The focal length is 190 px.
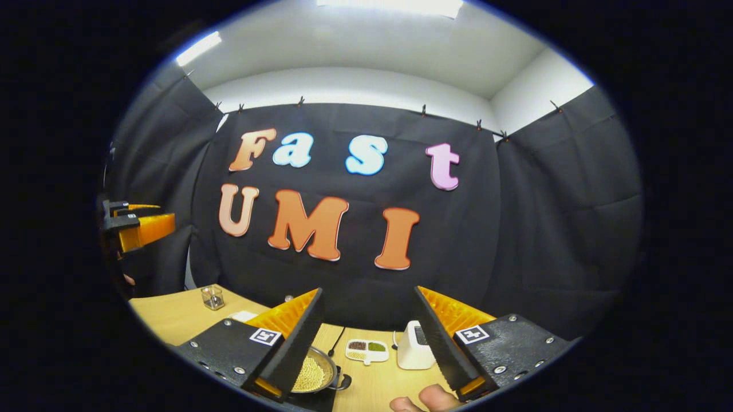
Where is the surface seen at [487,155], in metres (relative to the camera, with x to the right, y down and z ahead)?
(0.628, -0.399, 0.758)

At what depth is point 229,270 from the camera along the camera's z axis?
0.834 meters

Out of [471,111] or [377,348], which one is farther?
[471,111]

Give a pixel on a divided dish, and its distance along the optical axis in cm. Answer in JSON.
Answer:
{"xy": [367, 350], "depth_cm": 57.0}

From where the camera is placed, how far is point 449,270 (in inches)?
29.59

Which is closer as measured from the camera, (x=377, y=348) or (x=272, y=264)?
(x=377, y=348)

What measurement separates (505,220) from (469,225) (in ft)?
0.711

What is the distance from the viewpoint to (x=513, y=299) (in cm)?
59.2

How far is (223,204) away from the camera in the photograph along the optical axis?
0.812 metres

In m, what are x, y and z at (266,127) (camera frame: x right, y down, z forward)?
(-0.539, -0.600, 0.807)

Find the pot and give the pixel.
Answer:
(312, 375)

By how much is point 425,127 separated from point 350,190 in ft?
1.684

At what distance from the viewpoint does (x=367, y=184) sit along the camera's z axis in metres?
0.754

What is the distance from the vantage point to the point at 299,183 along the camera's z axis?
0.780m

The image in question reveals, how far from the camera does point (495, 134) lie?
757 millimetres

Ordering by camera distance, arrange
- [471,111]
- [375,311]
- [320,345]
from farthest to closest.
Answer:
[471,111] → [375,311] → [320,345]

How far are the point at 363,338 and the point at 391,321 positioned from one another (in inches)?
6.25

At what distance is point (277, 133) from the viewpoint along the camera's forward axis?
801mm

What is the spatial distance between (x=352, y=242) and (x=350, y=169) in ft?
1.127
